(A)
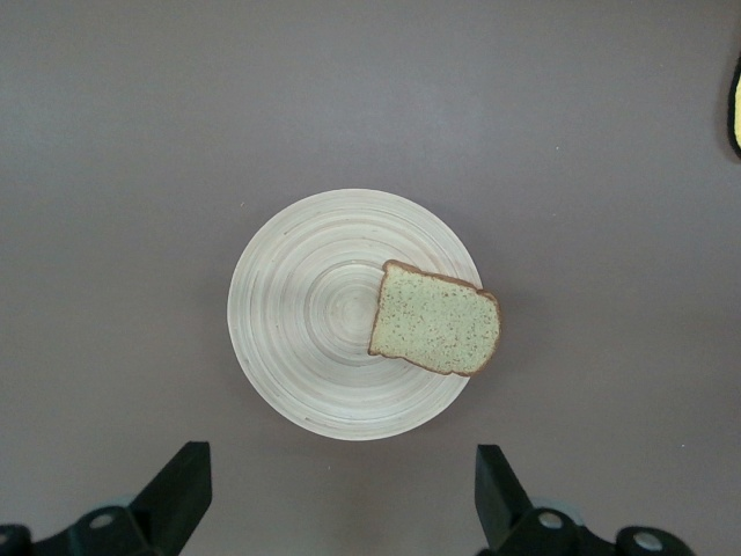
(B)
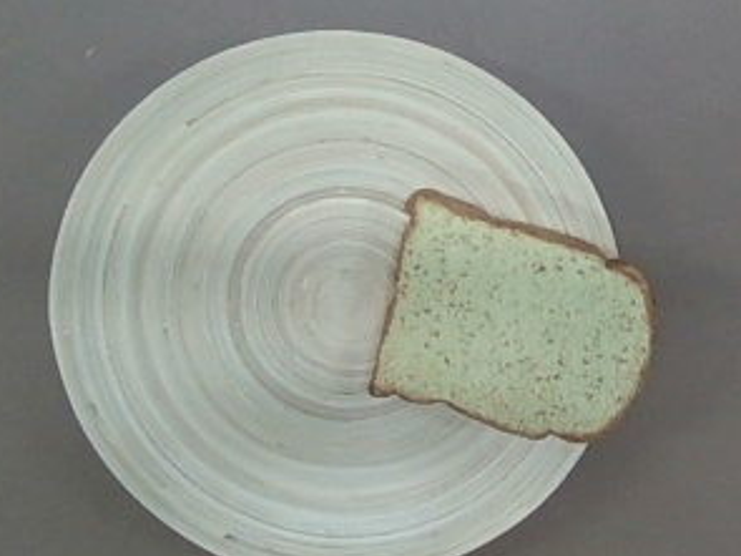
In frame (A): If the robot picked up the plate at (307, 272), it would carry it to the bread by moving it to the right in the frame.
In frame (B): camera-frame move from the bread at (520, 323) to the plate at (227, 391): 163 millimetres to the left, 40 millimetres down and 26 millimetres forward
